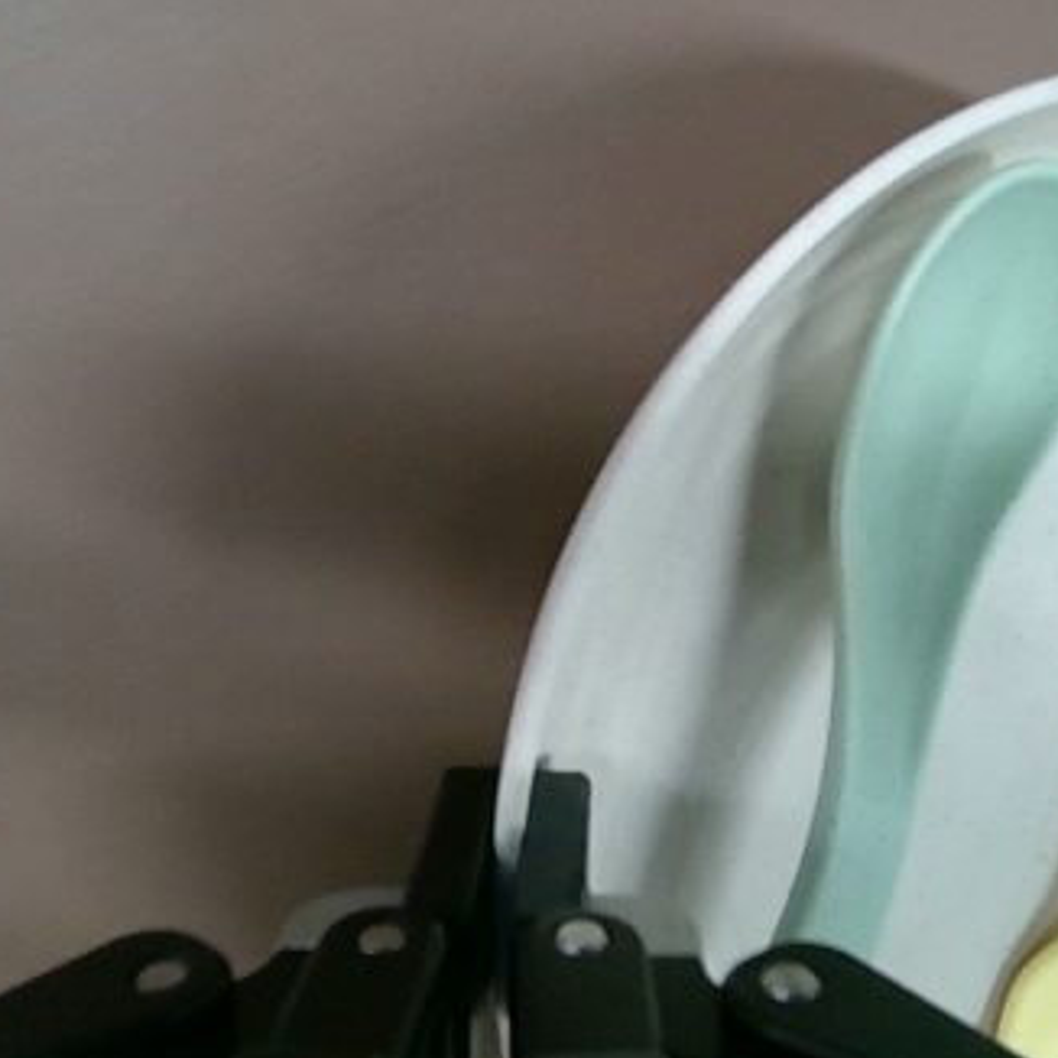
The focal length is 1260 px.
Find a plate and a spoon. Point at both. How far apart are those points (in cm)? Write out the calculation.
Plate: at (679, 673), depth: about 16.1 cm
Spoon: at (988, 332), depth: about 15.9 cm
Difference in the image plane: about 5.8 cm
Depth difference = 16.1 - 15.9 = 0.2 cm
Total distance = sqrt(difference in the image plane^2 + depth difference^2) = sqrt(5.8^2 + 0.2^2) = 5.8 cm
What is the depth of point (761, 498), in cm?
16.1
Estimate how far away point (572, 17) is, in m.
0.21
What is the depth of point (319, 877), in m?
0.22
